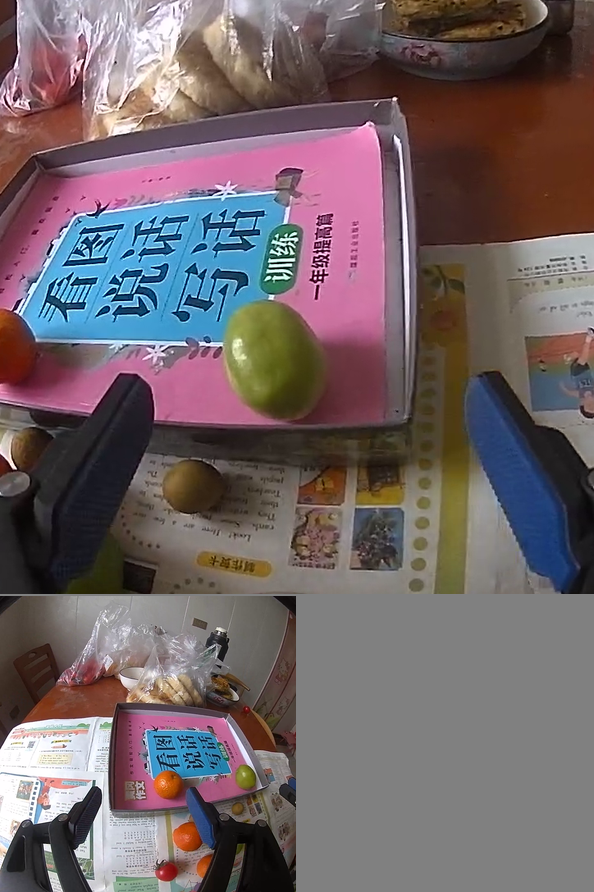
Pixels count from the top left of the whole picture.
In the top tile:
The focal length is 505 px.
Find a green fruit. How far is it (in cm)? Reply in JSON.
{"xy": [274, 360], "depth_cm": 18.3}
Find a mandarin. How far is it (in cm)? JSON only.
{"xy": [1, 345], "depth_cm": 22.4}
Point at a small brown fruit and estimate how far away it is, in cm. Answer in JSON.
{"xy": [194, 484], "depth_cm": 17.6}
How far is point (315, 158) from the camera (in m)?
0.330
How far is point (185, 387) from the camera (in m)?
0.224
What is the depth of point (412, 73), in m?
0.427
